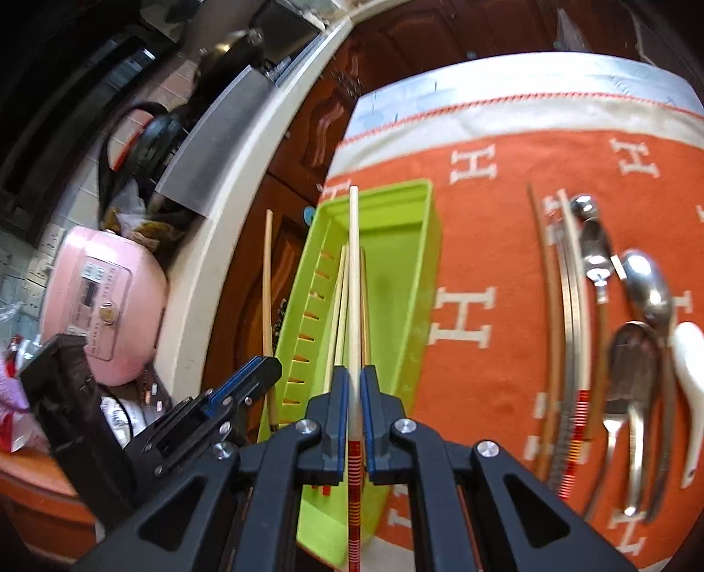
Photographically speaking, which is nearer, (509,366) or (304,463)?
(304,463)

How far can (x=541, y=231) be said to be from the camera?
162mm

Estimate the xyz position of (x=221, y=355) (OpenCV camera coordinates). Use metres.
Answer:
(-0.174, 0.069, 0.322)

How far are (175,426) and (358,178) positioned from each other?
0.31 m

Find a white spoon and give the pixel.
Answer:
(689, 365)

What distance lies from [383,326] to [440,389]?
0.234ft

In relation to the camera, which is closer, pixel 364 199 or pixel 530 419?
pixel 530 419

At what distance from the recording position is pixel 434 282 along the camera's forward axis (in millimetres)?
200

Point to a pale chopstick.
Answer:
(354, 264)

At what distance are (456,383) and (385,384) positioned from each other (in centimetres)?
5.6

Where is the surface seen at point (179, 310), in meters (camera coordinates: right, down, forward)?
(-0.219, 0.009, 0.289)

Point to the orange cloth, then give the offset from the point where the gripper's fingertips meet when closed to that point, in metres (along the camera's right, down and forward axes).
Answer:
[484,211], offset (0.109, -0.113, 0.067)

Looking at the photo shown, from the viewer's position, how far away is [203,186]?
326mm

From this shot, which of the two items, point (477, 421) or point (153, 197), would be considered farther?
point (153, 197)

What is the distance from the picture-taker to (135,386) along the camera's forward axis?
0.34m

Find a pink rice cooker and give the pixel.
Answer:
(101, 299)

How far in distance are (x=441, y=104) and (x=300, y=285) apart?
291mm

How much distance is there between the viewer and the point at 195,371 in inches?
10.74

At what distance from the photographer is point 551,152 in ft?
0.54

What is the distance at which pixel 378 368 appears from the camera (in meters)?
0.21

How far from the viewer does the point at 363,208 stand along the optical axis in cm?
23.7
